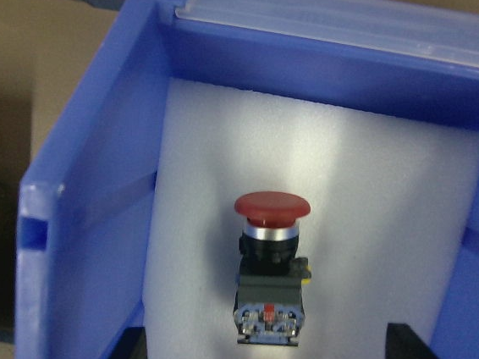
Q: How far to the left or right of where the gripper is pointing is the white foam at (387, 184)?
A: Around 7.1 centimeters right.
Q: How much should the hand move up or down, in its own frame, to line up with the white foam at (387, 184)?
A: It's 5.6 centimeters up in the gripper's frame.
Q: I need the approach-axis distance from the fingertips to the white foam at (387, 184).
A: About 6.2 centimeters along the axis.
